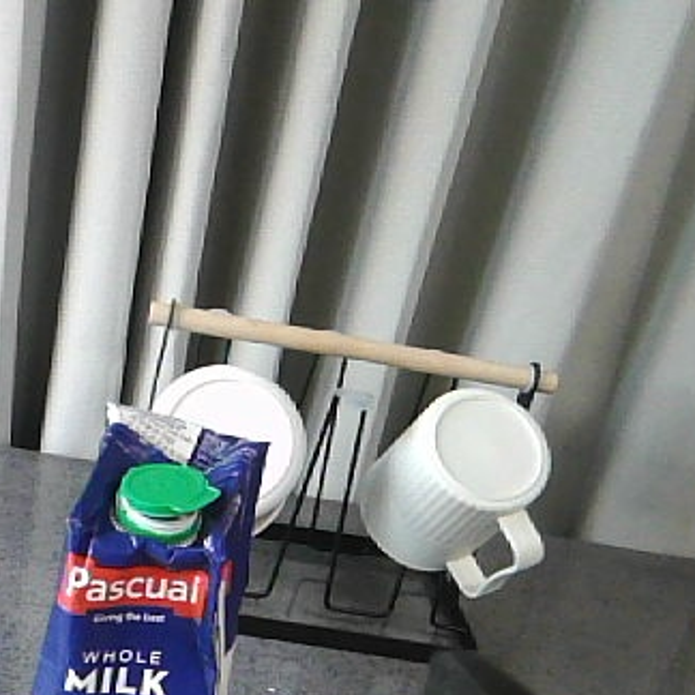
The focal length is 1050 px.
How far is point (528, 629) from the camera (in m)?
0.717
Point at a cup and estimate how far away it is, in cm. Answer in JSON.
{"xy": [453, 483], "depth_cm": 57.2}
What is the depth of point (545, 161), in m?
0.724
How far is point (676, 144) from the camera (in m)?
0.739
